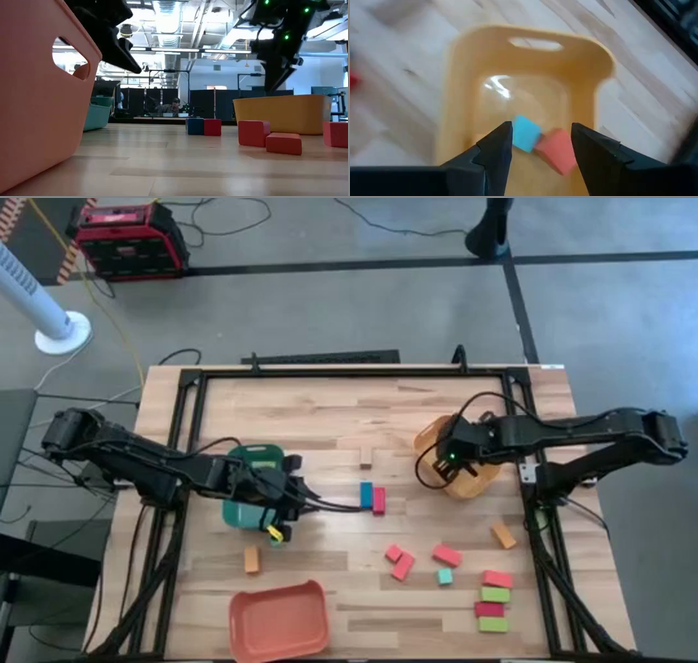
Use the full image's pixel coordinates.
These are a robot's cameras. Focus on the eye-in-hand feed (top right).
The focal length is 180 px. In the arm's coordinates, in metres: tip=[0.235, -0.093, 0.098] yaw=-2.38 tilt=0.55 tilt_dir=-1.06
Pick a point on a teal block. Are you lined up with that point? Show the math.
Teal block: pixel (525, 132)
Spot straight below the gripper: (526, 129)
Error right in the image ~ -0.001 m
Error up in the image ~ -0.003 m
Image right, in the arm's axes = (cos(yaw), sin(yaw)) = (cos(-2.38), sin(-2.38)) = (-0.724, -0.690)
Image up, in the arm's axes = (-sin(yaw), cos(yaw)) = (0.690, -0.724)
Move = error right * image right + error up * image up = -0.001 * (-0.724, -0.690) + (-0.003) * (0.690, -0.724) = (-0.001, 0.003) m
New position = tip + move = (0.235, -0.093) + (-0.001, 0.003) = (0.234, -0.090) m
Length of the move = sqrt((-0.001)**2 + 0.003**2) = 0.003 m
Lined up (within 0.02 m)? 0.003 < 0.02, so yes
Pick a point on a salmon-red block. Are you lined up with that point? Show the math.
Salmon-red block: pixel (558, 149)
Spot straight below the gripper: (526, 129)
Error right in the image ~ 0.026 m
Error up in the image ~ -0.018 m
Image right, in the arm's axes = (cos(yaw), sin(yaw)) = (cos(-2.38), sin(-2.38)) = (-0.724, -0.690)
Image up, in the arm's axes = (-sin(yaw), cos(yaw)) = (0.690, -0.724)
Move = error right * image right + error up * image up = 0.026 * (-0.724, -0.690) + (-0.018) * (0.690, -0.724) = (-0.031, -0.005) m
New position = tip + move = (0.235, -0.093) + (-0.031, -0.005) = (0.204, -0.098) m
Length of the move = sqrt((-0.031)**2 + (-0.005)**2) = 0.031 m
Lined up (within 0.02 m)? 0.031 >= 0.02, so no
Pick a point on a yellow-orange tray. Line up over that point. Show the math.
Yellow-orange tray: pixel (534, 32)
Spot straight below the gripper: (526, 129)
Error right in the image ~ 0.000 m
Error up in the image ~ 0.080 m
Image right, in the arm's axes = (cos(yaw), sin(yaw)) = (cos(-2.38), sin(-2.38)) = (-0.724, -0.690)
Image up, in the arm's axes = (-sin(yaw), cos(yaw)) = (0.690, -0.724)
Move = error right * image right + error up * image up = 0.000 * (-0.724, -0.690) + 0.080 * (0.690, -0.724) = (0.055, -0.058) m
New position = tip + move = (0.235, -0.093) + (0.055, -0.058) = (0.290, -0.151) m
Length of the move = sqrt(0.055**2 + (-0.058)**2) = 0.080 m
Lined up before the move (within 0.02 m)? 0.080 >= 0.02, so no
